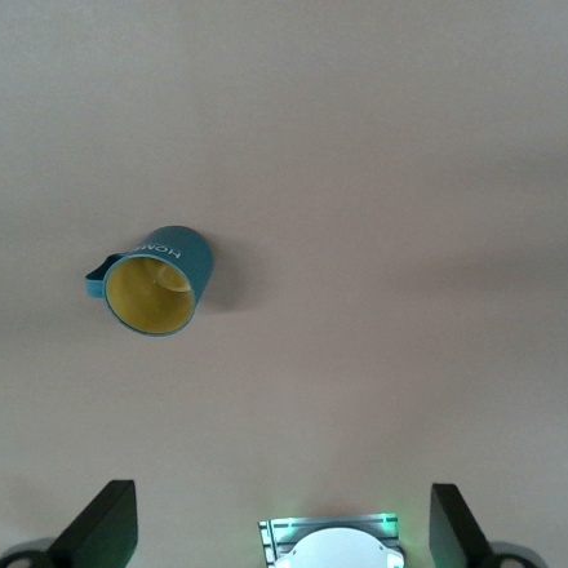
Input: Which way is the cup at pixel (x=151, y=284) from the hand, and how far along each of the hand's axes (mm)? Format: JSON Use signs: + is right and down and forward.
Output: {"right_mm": -168, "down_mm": -45, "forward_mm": 381}
